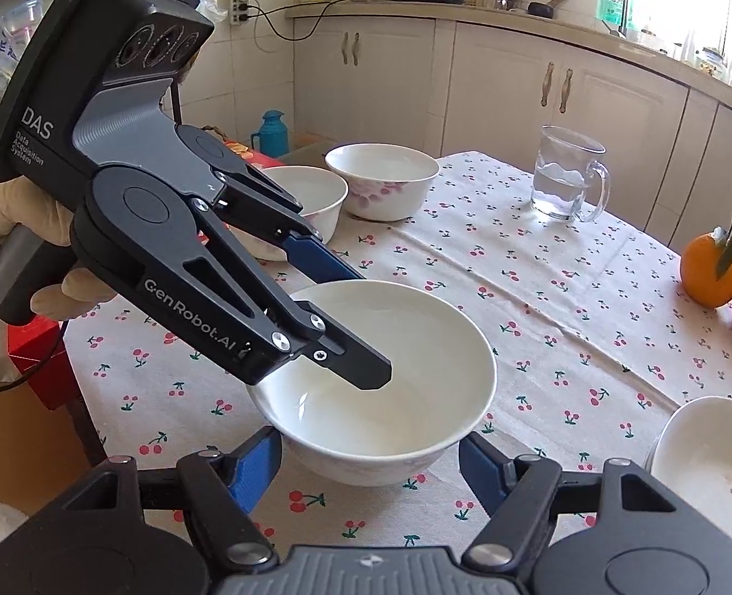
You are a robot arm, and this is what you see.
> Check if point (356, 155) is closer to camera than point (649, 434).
No
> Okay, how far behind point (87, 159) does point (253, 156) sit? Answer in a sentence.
Seen from the camera, point (253, 156) lies further off than point (87, 159) by about 51.0 centimeters.
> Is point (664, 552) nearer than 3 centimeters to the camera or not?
No
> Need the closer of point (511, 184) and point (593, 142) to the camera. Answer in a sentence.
From the camera's viewpoint, the closer of point (511, 184) and point (593, 142) is point (593, 142).
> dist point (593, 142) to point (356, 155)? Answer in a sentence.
In the real scene, point (593, 142) and point (356, 155) are separated by 28.3 centimeters, point to point.
